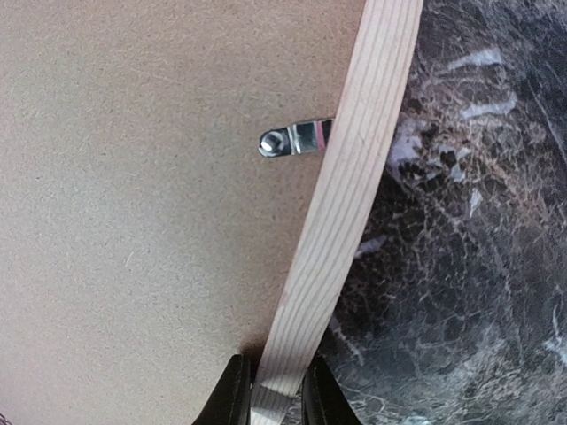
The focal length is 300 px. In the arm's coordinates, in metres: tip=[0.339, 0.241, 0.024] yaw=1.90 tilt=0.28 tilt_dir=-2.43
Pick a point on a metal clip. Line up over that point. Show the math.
Metal clip: pixel (302, 137)
Going straight down, the gripper lands at: (277, 362)
Error right in the image ≈ 0.008 m
Error up in the image ≈ 0.073 m
Image right, in the arm's axes = (cos(yaw), sin(yaw)) = (cos(1.90), sin(1.90)) = (-0.323, 0.946)
Image up, in the arm's axes = (-sin(yaw), cos(yaw)) = (-0.946, -0.323)
Move = error right * image right + error up * image up = 0.008 * (-0.323, 0.946) + 0.073 * (-0.946, -0.323) = (-0.072, -0.016) m
Target = tip + move = (0.339, 0.241) + (-0.072, -0.016) = (0.267, 0.225) m
Length of the move = sqrt((-0.072)^2 + (-0.016)^2) = 0.074 m
Lined up to begin with (within 0.02 m)? 0.074 >= 0.02, so no
